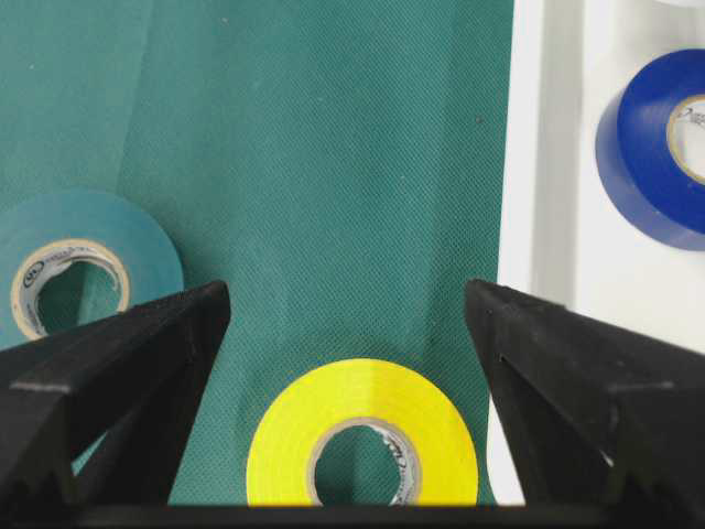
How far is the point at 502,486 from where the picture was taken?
20.6 centimetres

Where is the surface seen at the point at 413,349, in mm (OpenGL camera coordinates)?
(23, -26, -253)

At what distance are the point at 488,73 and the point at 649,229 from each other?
0.086 m

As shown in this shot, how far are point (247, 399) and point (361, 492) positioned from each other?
4.9cm

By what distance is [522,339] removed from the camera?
0.387 feet

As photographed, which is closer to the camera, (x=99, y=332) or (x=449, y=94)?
(x=99, y=332)

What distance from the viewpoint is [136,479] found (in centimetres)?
11.8

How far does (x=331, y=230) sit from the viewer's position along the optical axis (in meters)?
0.260

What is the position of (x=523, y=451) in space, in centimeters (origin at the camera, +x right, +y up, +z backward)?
(3.0, -3.0, -12.2)

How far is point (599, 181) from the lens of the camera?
0.899ft

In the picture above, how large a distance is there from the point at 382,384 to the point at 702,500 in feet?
0.514

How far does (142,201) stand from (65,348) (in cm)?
15.9

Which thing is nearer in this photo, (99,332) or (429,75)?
(99,332)

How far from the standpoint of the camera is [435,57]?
0.280 m

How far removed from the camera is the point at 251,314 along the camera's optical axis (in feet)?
0.820

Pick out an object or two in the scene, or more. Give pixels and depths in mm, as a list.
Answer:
- yellow tape (286, 452): 223 mm

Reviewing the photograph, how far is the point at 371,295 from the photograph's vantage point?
256 mm
